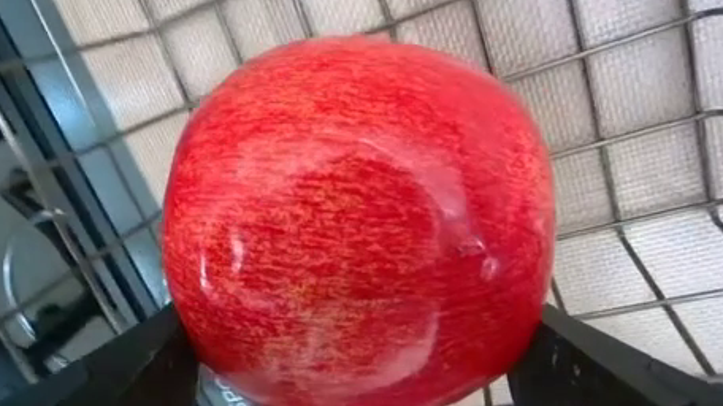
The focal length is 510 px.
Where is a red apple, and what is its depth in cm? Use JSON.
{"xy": [360, 194], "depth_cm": 7.0}
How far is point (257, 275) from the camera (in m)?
0.075
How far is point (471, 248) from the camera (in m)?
0.071
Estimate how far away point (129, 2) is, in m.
0.185
